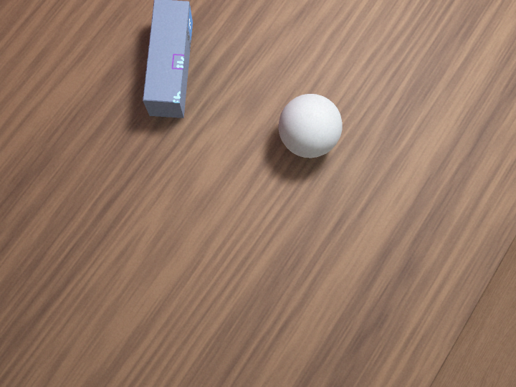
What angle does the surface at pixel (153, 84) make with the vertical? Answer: approximately 90 degrees
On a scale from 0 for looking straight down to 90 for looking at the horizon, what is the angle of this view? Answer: approximately 13 degrees
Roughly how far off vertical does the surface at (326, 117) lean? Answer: approximately 67 degrees
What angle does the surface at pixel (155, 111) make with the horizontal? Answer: approximately 90 degrees
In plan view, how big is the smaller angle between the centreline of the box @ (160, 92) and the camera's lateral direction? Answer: approximately 87 degrees
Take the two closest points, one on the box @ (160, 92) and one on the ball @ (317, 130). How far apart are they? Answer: approximately 0.104 meters
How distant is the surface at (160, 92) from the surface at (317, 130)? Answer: approximately 0.167 meters
